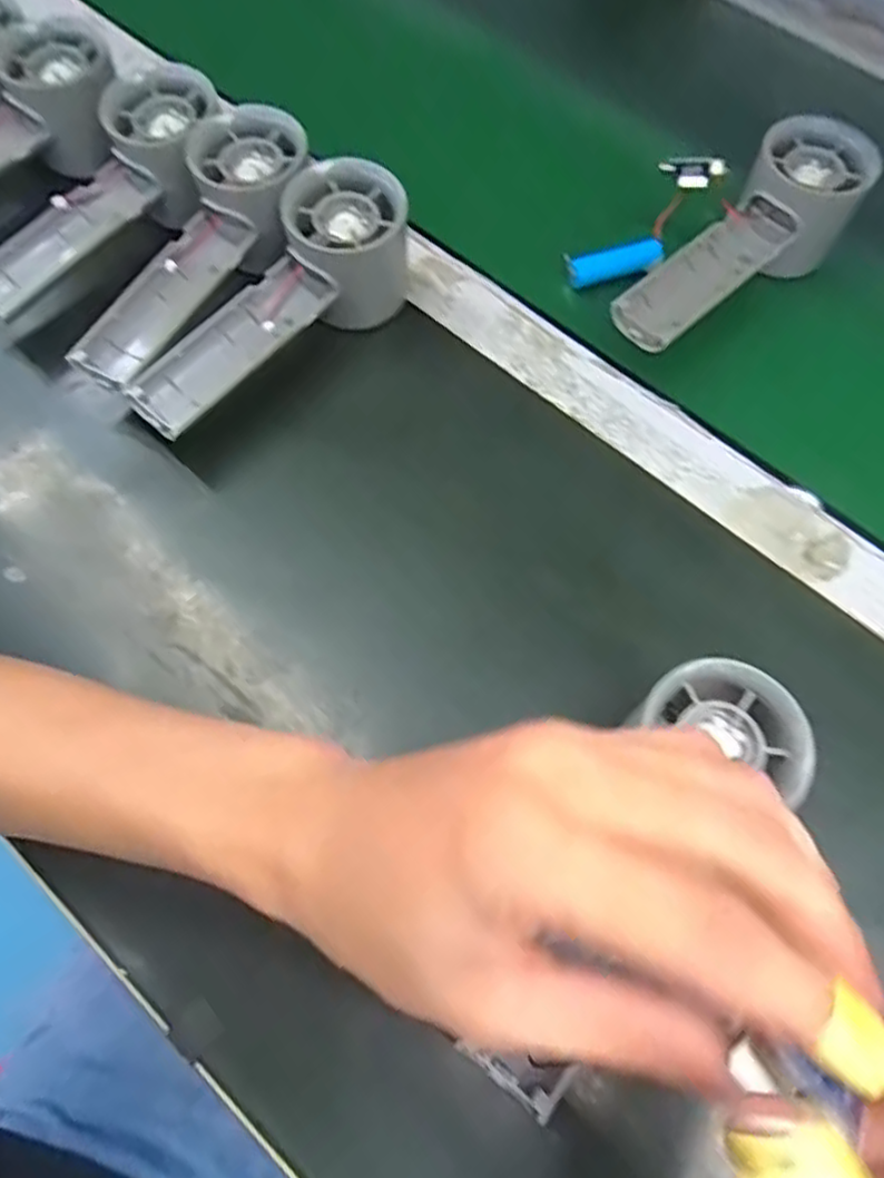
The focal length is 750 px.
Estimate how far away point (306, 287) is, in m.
0.328
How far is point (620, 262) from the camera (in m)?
0.401
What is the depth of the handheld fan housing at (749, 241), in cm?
38.5
